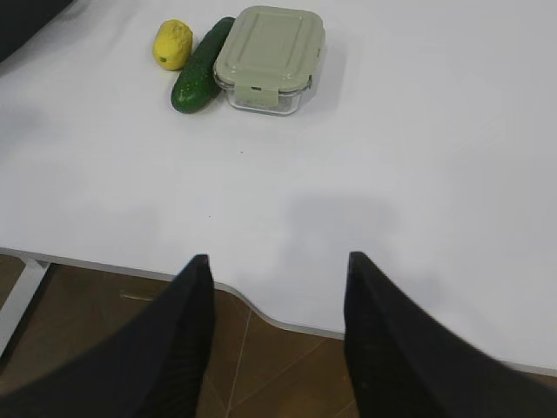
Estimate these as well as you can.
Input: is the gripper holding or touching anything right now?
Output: No, the gripper is empty and not touching anything.
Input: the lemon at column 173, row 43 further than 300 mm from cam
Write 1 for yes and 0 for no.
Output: 1
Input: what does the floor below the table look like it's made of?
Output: It looks like wood or wood-effect planks.
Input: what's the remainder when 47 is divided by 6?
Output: The remainder is 5.
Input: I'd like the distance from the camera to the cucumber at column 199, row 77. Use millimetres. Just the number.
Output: 469
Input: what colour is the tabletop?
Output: white
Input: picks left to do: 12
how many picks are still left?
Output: There are 12 picks left.
